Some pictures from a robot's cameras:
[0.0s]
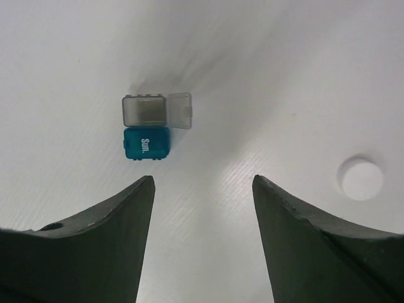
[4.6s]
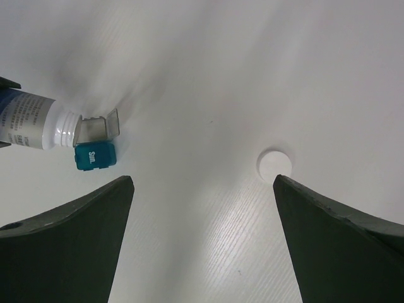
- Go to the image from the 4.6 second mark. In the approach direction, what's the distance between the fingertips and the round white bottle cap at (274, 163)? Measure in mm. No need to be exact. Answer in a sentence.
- The round white bottle cap at (274, 163) is 93mm ahead.
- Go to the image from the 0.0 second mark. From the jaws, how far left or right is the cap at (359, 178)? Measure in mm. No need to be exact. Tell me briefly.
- Roughly 154mm to the right.
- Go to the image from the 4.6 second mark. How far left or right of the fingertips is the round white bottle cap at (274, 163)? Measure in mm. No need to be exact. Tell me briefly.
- Roughly 84mm to the right.
